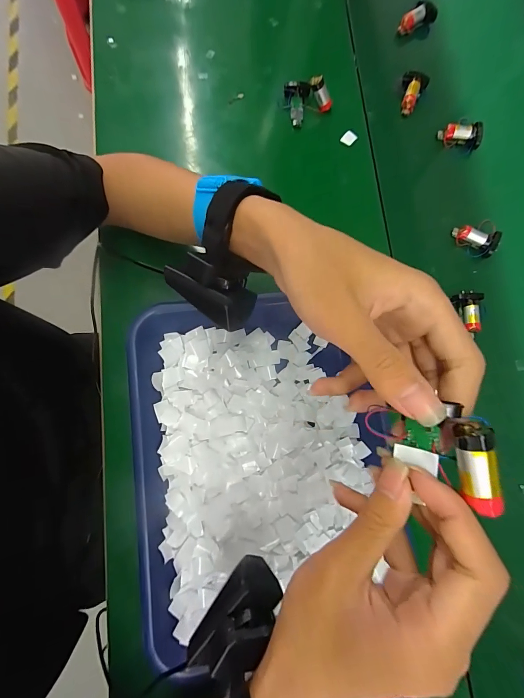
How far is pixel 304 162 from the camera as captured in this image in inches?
17.16

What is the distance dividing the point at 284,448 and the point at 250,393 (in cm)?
6.6

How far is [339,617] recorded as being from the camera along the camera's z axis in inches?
6.07

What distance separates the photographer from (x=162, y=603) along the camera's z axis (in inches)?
12.10

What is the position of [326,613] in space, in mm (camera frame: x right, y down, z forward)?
(30, 125, 159)

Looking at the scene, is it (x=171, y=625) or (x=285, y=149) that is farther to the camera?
(x=285, y=149)

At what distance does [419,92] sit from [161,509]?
1.927 ft

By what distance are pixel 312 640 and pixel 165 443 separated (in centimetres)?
21.6

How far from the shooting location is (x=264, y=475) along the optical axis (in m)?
0.339

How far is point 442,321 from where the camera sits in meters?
0.164

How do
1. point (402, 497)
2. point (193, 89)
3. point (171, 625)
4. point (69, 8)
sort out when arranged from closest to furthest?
1. point (402, 497)
2. point (171, 625)
3. point (193, 89)
4. point (69, 8)

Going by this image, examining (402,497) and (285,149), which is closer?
(402,497)

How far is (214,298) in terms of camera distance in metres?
0.231

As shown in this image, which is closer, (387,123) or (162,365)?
(162,365)

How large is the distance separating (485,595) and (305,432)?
8.88 inches

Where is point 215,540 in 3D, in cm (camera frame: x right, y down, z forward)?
(-4.5, 18.6, 32.9)

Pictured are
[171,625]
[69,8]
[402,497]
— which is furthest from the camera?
[69,8]

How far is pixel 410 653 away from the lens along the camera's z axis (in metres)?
0.129

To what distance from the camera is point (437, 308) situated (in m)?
0.164

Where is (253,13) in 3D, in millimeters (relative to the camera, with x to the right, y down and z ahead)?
(-11, -449, 452)

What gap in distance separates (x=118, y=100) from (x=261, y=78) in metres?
0.184

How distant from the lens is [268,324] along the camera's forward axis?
1.225 feet

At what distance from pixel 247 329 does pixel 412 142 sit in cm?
34.6
